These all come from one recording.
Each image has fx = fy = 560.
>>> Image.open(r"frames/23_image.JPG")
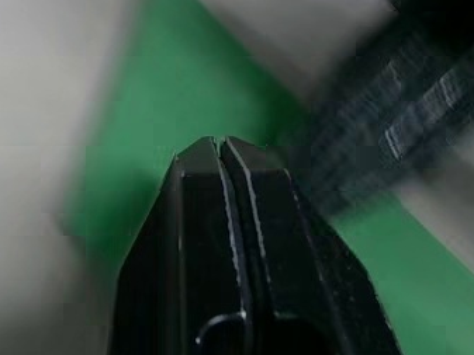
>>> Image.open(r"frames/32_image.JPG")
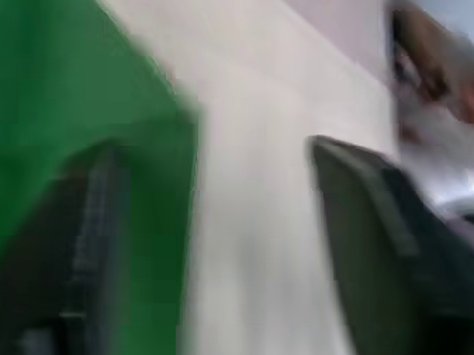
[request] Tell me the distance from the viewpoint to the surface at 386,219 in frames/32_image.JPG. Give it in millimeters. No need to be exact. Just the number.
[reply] 78
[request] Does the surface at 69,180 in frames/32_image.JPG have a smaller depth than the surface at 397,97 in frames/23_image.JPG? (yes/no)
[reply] Yes.
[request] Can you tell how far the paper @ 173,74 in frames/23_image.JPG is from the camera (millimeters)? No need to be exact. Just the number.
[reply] 152
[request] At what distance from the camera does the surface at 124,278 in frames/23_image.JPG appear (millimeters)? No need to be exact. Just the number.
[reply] 68
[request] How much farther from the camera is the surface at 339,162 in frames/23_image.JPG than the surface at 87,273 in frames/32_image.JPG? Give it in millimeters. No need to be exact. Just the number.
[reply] 60
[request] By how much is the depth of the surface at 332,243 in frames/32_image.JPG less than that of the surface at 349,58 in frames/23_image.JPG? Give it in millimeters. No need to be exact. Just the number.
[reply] 42
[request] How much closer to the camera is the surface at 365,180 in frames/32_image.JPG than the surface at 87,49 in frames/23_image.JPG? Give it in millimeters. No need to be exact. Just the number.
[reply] 65
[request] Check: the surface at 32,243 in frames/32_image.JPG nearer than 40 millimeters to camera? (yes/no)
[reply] No.
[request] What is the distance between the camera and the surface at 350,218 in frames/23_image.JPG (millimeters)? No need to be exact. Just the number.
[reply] 132
